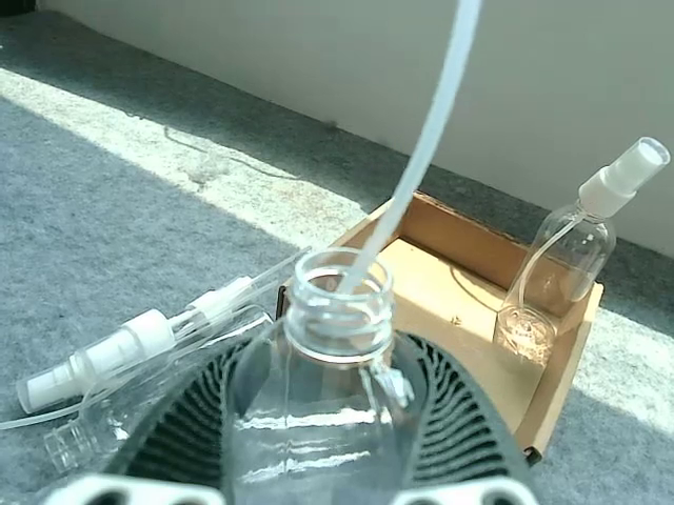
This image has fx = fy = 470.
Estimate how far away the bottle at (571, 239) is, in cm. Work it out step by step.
True size ≈ 4.0 cm
Endpoints: (544, 222), (606, 260)
Size in pixels = √((606 − 544)² + (260 − 222)²) = 73 px
Distance from the camera = focal length × true size / size in pixels = 470 × 4.0 / 73 = 25.8 cm
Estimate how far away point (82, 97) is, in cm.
47.3
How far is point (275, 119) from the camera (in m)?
0.504
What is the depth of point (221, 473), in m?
0.086
